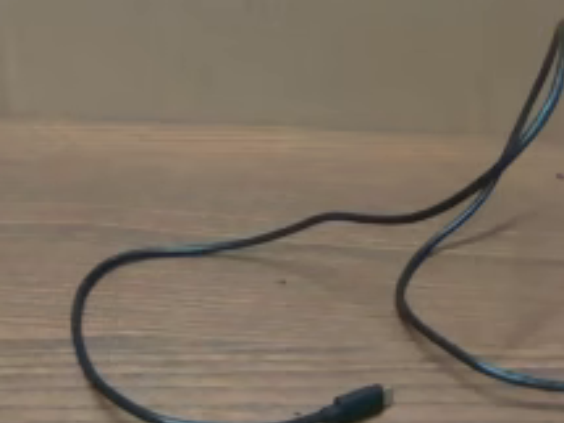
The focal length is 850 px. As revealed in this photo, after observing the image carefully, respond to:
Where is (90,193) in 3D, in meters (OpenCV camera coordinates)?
(-0.121, -0.012, 0.528)

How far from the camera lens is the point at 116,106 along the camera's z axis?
626 mm

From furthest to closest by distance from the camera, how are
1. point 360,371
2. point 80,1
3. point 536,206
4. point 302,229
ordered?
point 80,1 → point 536,206 → point 302,229 → point 360,371

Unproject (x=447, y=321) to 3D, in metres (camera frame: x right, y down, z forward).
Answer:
(0.080, 0.054, 0.437)

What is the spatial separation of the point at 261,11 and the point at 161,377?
30.4 centimetres

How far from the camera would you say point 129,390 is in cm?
37.4

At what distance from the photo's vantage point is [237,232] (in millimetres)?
497

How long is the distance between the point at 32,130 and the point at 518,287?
1.150 feet

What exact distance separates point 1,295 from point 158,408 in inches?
4.59

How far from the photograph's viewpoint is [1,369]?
37.9 centimetres

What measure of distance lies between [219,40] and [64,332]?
0.275 m

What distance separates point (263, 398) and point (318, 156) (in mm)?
249

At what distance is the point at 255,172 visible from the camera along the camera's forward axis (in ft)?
1.861

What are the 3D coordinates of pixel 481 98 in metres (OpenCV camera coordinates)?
(0.142, -0.082, 0.630)

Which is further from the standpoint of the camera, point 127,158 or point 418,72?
point 418,72

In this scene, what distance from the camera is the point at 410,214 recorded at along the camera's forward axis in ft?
1.716

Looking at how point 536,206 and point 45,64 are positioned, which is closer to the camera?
point 536,206

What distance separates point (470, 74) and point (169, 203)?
0.245 meters

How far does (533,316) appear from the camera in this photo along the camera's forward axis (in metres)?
0.445

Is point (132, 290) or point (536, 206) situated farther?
point (536, 206)

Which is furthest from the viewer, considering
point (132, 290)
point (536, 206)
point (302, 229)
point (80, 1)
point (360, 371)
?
point (80, 1)

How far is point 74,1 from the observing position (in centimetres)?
58.7

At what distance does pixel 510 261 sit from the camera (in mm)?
491
